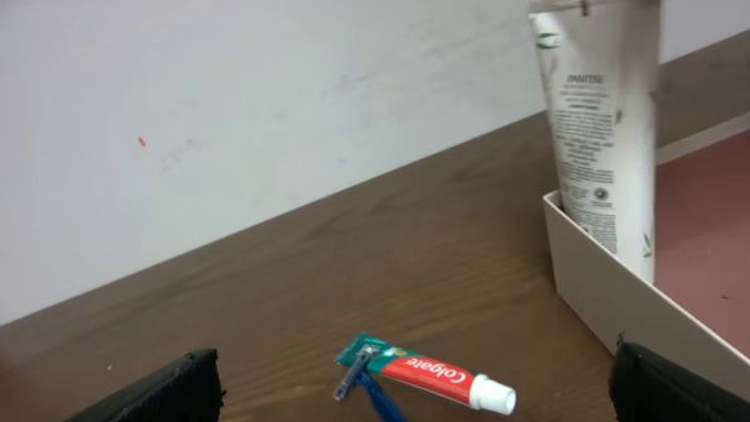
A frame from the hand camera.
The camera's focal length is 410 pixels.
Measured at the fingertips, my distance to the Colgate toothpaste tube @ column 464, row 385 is 18.3 cm.
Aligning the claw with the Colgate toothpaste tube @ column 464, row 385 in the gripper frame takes 3.7 cm to the right and 13.6 cm down.
